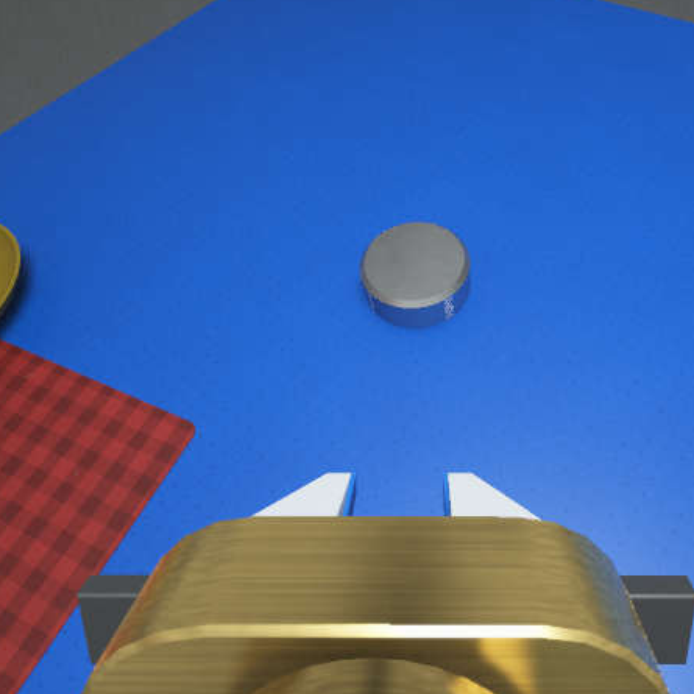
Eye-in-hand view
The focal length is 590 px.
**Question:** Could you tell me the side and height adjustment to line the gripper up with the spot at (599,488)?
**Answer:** right by 116mm / down by 123mm

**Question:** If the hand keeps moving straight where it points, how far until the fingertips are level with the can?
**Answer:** approximately 274mm

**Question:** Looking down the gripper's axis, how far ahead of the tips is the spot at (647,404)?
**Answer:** approximately 213mm

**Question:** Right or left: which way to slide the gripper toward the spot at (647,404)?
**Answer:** right

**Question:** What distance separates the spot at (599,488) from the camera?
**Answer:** approximately 368mm

